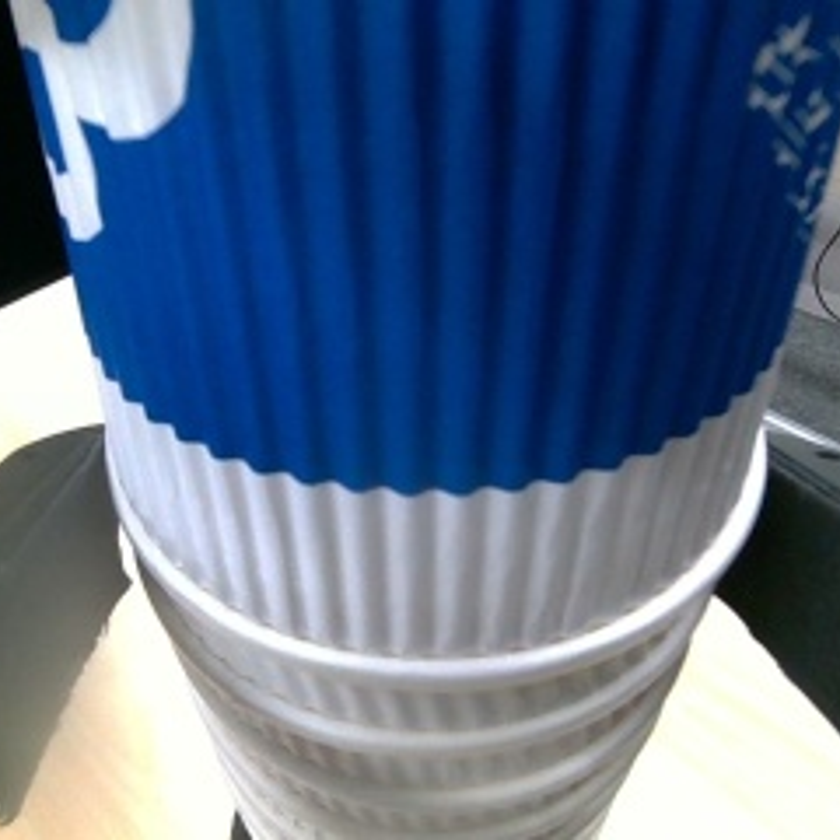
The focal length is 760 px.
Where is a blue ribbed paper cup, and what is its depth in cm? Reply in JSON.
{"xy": [439, 211], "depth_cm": 3.9}
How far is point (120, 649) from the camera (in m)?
0.369
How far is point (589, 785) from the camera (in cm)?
8.0
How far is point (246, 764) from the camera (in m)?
0.081
